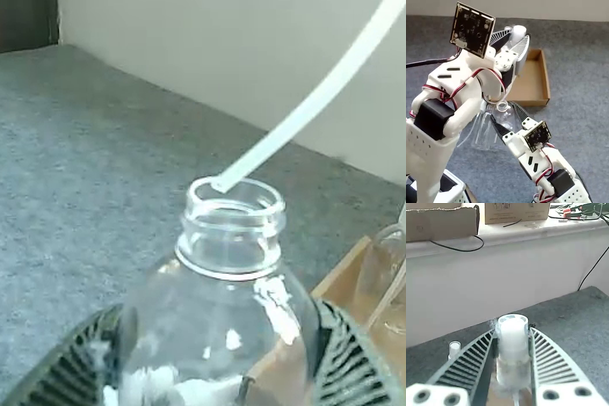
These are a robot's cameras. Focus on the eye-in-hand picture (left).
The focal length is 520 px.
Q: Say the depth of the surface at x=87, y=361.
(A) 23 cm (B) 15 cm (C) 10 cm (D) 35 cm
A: C
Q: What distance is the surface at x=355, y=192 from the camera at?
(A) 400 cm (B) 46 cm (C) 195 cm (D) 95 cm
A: B
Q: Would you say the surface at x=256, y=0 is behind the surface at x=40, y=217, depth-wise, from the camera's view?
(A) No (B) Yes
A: B
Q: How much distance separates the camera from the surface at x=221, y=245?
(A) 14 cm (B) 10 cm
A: B
